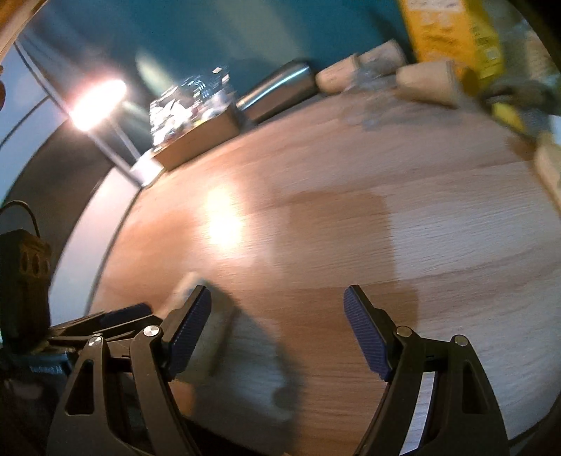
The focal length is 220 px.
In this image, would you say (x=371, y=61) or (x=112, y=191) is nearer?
(x=371, y=61)

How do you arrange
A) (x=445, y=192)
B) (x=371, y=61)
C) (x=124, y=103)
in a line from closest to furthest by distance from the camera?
(x=445, y=192)
(x=371, y=61)
(x=124, y=103)

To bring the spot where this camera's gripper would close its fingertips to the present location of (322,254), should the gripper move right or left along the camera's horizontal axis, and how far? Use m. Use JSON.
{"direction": "right", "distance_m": 0.037}

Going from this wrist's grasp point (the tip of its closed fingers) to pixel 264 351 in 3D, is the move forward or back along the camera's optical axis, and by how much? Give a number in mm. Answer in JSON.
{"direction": "forward", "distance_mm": 29}

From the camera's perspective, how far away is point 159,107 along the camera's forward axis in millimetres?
430

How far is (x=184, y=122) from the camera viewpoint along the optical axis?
16.44 inches

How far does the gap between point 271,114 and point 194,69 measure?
24.0 centimetres

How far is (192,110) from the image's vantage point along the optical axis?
1.392 feet

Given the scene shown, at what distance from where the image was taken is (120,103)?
396 millimetres

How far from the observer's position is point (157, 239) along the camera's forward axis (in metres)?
0.348

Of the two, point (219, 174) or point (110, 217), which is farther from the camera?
point (110, 217)

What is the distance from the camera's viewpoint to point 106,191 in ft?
1.575

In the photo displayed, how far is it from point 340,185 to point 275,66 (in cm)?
38.0

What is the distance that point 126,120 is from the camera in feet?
1.483

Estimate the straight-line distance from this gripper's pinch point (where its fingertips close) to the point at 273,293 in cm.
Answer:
6.1

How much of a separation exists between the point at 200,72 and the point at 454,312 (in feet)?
1.995

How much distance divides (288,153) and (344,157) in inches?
3.53

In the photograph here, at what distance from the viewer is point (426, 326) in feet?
0.363

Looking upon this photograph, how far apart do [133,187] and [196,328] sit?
668 mm

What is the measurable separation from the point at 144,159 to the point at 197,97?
0.257 meters

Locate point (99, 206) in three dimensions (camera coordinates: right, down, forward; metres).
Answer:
(-0.509, -0.067, 0.453)

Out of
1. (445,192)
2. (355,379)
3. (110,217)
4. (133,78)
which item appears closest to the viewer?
(355,379)

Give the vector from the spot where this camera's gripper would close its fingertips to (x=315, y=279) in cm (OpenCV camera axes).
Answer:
(3.0, 0.5, 4.6)

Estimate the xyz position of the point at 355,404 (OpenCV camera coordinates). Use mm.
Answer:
(52, 119, 104)

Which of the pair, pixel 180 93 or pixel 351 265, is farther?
pixel 180 93

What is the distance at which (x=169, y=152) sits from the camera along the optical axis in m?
0.463

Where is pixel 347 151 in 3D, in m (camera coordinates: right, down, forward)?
(0.083, -0.094, 0.240)
